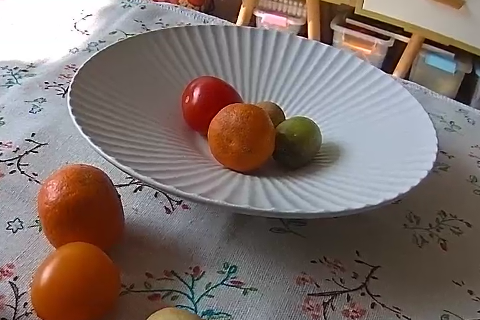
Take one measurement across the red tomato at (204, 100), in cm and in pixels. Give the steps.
Actual span ≈ 3.2 cm
Opposite edges: (185, 119), (225, 82)
Span in the image = √((225 − 185)² + (119 − 82)²) = 54 px
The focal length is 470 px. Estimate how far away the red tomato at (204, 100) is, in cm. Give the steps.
Depth = focal length × actual span ÷ span in the image = 470 × 3.2 ÷ 54 = 27.9 cm
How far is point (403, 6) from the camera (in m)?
0.93
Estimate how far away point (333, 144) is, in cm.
26.3
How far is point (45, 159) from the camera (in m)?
0.26
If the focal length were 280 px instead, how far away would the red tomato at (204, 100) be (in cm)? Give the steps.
Depth = focal length × actual span ÷ span in the image = 280 × 3.2 ÷ 54 = 16.6 cm
